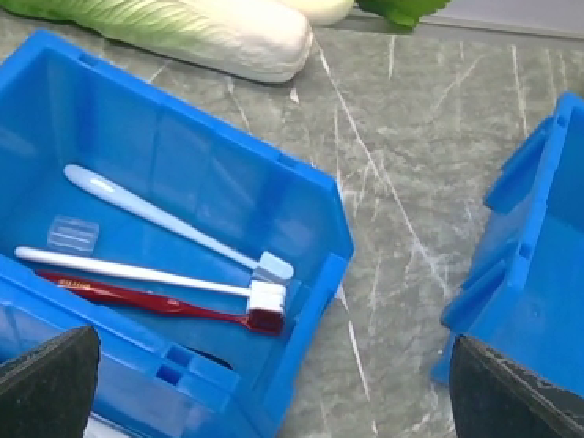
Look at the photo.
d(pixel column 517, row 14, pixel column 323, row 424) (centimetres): 52.4
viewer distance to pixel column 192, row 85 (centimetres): 54.4
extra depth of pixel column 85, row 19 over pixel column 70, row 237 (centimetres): 9.0
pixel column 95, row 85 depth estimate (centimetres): 39.0
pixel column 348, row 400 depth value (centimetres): 42.8
